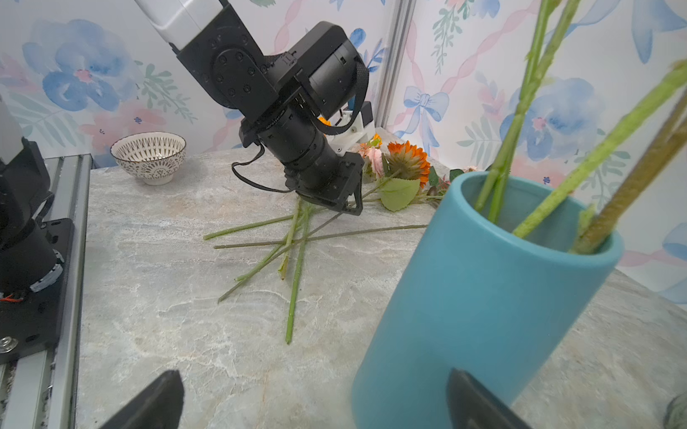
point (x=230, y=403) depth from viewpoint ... 0.24 m
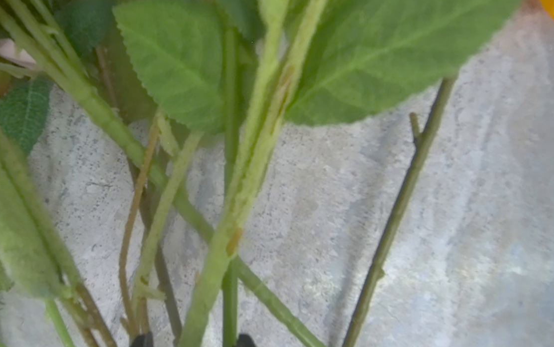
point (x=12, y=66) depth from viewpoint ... 0.10 m
